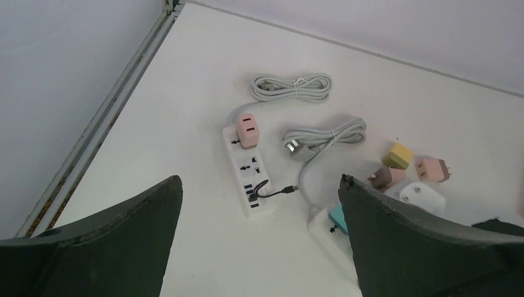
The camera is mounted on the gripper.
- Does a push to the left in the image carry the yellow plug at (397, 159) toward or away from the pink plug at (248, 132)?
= toward
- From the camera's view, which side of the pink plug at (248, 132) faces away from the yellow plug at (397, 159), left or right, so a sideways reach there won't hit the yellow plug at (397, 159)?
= left
